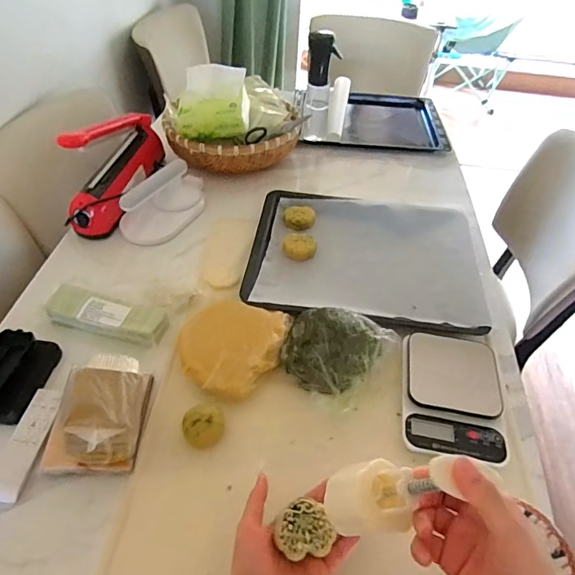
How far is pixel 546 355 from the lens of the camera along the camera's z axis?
4.992 feet

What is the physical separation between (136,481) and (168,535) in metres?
0.072

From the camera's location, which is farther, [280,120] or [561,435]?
[561,435]

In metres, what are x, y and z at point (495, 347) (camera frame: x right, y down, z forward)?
(0.321, 0.093, 0.683)

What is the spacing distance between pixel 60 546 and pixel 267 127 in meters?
0.773

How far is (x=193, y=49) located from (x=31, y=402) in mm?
1401

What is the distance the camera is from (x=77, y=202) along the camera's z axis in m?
0.784

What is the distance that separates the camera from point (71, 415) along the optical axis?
18.66 inches

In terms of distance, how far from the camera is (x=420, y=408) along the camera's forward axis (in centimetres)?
58.2

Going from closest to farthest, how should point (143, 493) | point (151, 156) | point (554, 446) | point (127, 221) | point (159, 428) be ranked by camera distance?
point (143, 493)
point (159, 428)
point (127, 221)
point (151, 156)
point (554, 446)

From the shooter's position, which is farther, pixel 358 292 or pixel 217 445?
pixel 358 292

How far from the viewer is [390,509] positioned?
0.369 metres

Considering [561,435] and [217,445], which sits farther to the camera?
[561,435]

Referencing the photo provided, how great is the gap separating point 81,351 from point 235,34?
157.7 cm

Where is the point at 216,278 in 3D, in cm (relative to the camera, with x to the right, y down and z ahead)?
(-12.0, -1.5, 74.3)

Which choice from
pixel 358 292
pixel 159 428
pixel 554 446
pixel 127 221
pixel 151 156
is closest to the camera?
pixel 159 428

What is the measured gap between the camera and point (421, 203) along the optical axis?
2.837 ft

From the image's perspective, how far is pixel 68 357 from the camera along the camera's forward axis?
0.630m

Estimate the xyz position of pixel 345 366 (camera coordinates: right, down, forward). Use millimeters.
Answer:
(77, 103, 582)

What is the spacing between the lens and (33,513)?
0.496m

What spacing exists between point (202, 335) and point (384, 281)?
32.7 cm

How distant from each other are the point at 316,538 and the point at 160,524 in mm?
182

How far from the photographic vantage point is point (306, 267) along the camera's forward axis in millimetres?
780
